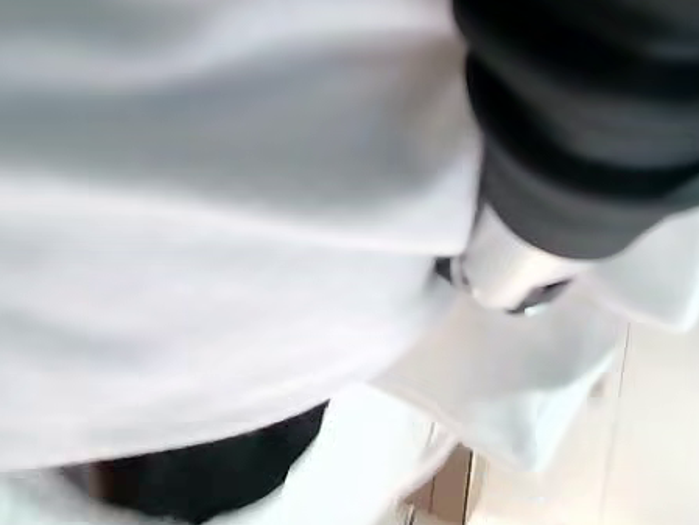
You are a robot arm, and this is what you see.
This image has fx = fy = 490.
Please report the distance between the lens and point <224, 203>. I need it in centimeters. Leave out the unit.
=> 8.3
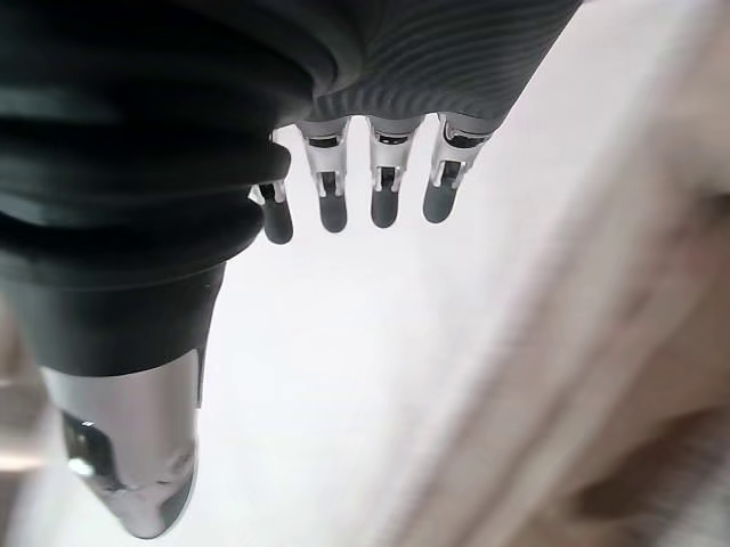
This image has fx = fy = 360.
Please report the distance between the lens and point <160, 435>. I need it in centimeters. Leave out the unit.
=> 7.1
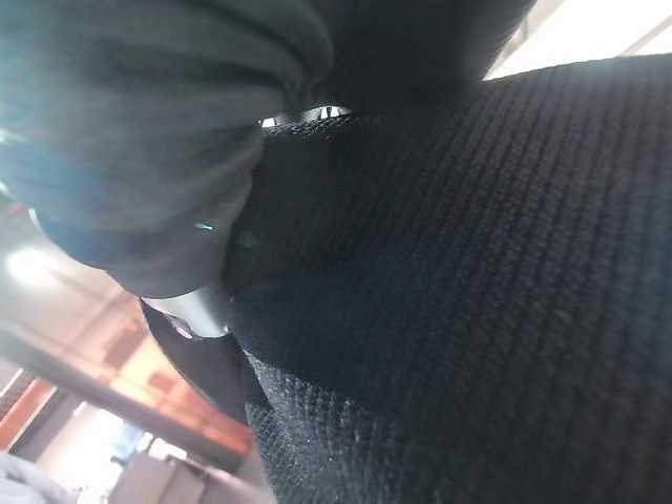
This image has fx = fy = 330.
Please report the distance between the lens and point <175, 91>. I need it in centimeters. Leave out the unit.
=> 6.1
